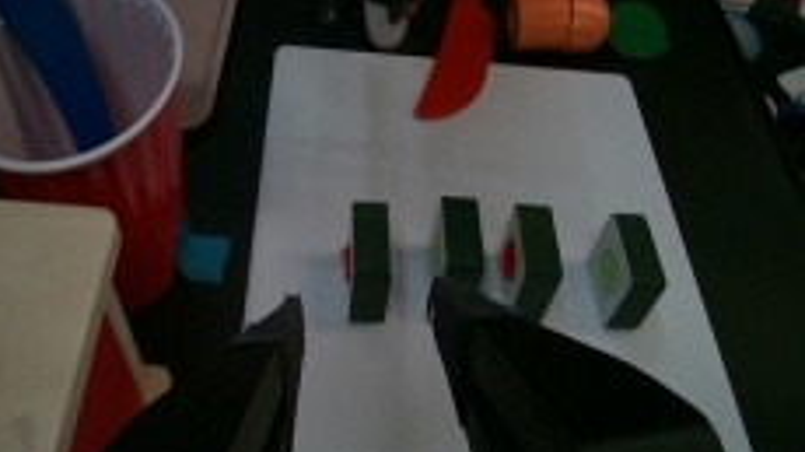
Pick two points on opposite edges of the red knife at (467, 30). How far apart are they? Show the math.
True size ≈ 3.6 cm
Endpoints: (448, 24), (494, 38)
Size in the image = √((494 - 448)² + (38 - 24)²) = 48 px
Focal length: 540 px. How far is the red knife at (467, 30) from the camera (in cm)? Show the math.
Depth = focal length × true size / size in the image = 540 × 3.6 / 48 = 40.5 cm
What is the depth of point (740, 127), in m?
0.38
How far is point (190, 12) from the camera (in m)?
0.40
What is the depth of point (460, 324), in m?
0.12
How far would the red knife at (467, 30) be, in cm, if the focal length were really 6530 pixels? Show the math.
Depth = focal length × true size / size in the image = 6530 × 3.6 / 48 = 489.8 cm
